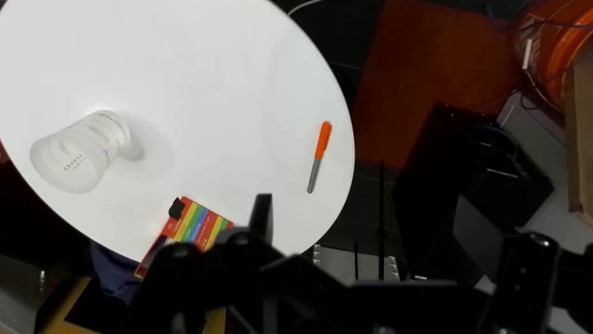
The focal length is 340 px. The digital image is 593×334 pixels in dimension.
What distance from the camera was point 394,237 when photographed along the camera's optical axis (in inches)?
64.19

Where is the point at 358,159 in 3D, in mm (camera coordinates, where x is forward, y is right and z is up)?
(1466, 254, 33)

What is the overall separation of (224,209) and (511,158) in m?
0.824

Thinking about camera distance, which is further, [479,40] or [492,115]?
[492,115]

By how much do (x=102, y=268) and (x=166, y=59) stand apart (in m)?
0.601

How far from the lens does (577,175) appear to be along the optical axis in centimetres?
72.3

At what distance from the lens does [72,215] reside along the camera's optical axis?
0.690 meters

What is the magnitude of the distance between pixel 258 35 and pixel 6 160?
6.097 ft

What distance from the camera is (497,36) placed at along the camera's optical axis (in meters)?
1.142

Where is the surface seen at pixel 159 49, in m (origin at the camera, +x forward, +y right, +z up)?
(0.480, -0.197, 0.165)

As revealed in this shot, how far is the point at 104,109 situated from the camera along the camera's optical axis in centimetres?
54.2

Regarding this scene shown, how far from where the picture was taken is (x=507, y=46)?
3.792ft

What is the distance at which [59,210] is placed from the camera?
2.252 ft

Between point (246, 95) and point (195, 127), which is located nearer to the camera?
point (246, 95)

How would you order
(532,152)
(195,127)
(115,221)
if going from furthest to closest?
(532,152)
(115,221)
(195,127)

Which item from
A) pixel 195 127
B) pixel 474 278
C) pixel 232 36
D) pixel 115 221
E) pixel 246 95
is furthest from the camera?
pixel 474 278

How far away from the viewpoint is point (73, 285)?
1824 millimetres

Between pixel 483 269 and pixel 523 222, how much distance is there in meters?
1.010

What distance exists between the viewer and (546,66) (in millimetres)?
903

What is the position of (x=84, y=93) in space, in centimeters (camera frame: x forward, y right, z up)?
(53.0, -33.4, 11.4)

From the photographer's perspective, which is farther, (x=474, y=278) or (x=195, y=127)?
(x=474, y=278)

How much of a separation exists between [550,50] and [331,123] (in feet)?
2.482

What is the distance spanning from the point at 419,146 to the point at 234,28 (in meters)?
1.040
